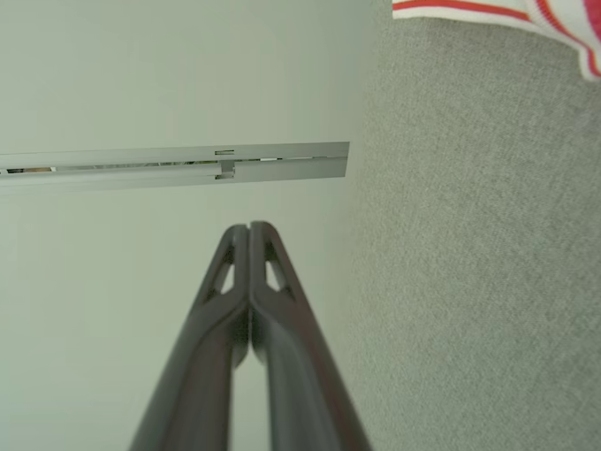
What's the 3D distance the point at (x=64, y=303) to the point at (x=444, y=378)? 0.849 m
What's the 3D distance the point at (x=460, y=279) to the point at (x=407, y=292)? 0.073 m
What's the 3D distance the point at (x=270, y=37) to the point at (x=454, y=151)? 0.527 m
Range to the point at (x=454, y=151)? 0.252 m
Estimate the depth separation of the point at (x=70, y=309) relative to the point at (x=444, y=378). 0.619 m
